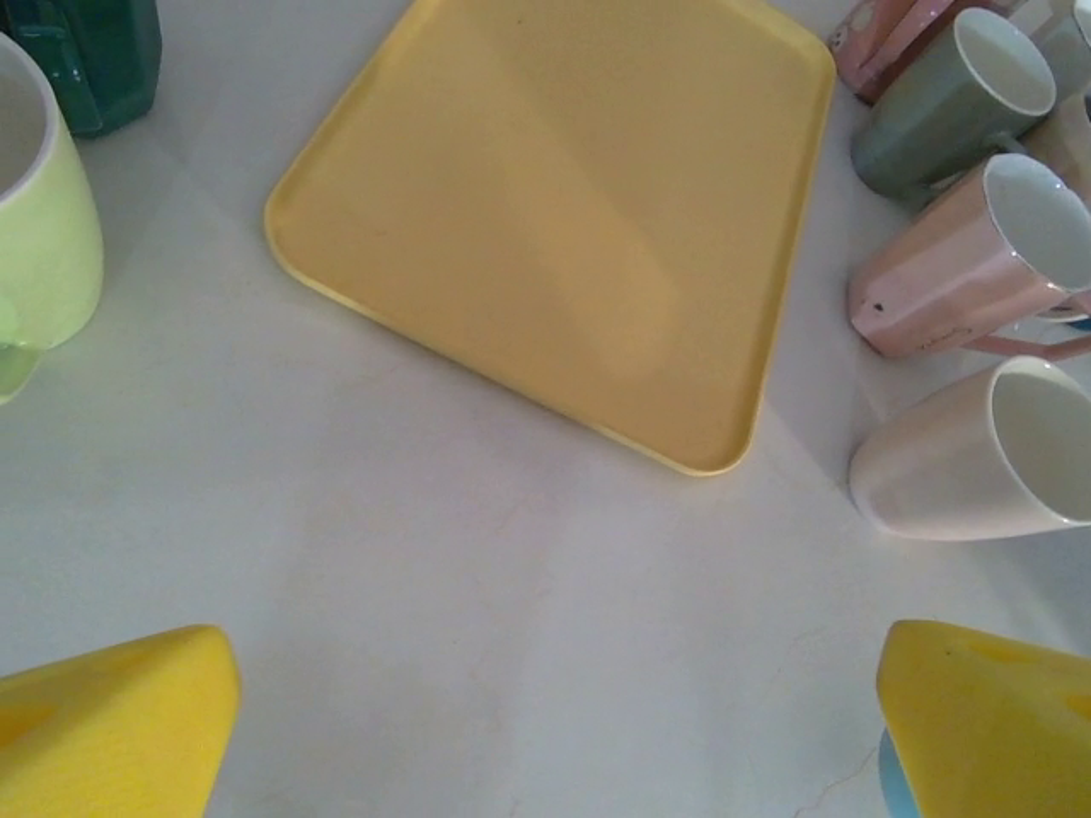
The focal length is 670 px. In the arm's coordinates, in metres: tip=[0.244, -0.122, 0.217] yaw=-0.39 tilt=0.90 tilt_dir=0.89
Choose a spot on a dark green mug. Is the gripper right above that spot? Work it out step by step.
Dark green mug: pixel (96, 50)
Spot straight below the gripper: (382, 681)
Offset right in the picture: about -0.138 m
Offset up in the picture: about 0.225 m
Picture right, in the arm's axes = (cos(yaw), sin(yaw)) = (cos(-0.39), sin(-0.39)) = (0.925, -0.380)
Picture up, in the arm's axes = (-sin(yaw), cos(yaw)) = (0.380, 0.925)
Move = offset right * picture right + offset up * picture up = -0.138 * (0.925, -0.380) + 0.225 * (0.380, 0.925) = (-0.042, 0.261) m
New position = tip + move = (0.244, -0.122) + (-0.042, 0.261) = (0.202, 0.139) m
Distance to move = sqrt((-0.042)^2 + 0.261^2) = 0.264 m
Lined up (within 0.02 m)? 0.264 >= 0.02, so no
